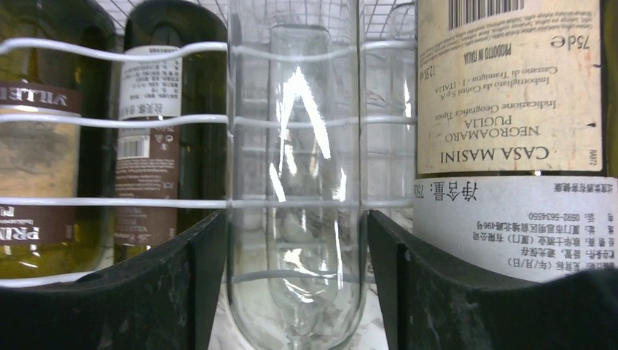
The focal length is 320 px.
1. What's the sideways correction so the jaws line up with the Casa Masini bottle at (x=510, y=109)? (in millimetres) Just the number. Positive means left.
-70
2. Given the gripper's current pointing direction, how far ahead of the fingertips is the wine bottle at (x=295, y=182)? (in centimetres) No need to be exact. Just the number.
2
